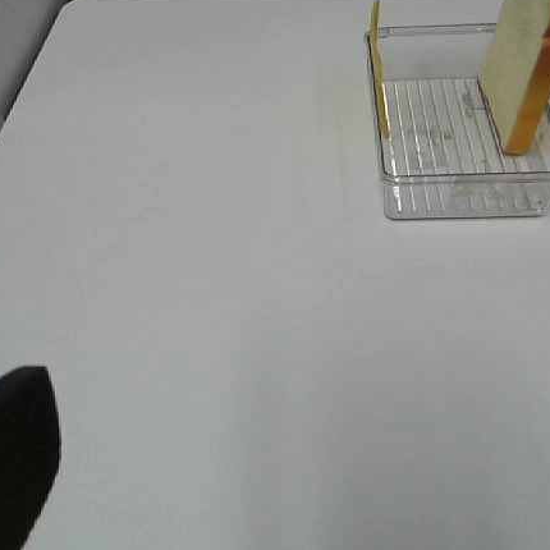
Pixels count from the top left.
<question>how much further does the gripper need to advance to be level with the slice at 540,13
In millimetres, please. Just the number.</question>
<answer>372</answer>
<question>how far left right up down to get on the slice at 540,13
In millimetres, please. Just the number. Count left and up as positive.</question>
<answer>(-168, +63)</answer>
